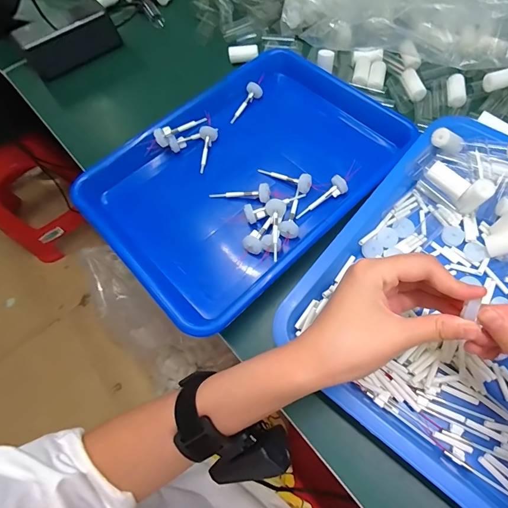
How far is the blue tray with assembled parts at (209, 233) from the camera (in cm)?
38.7
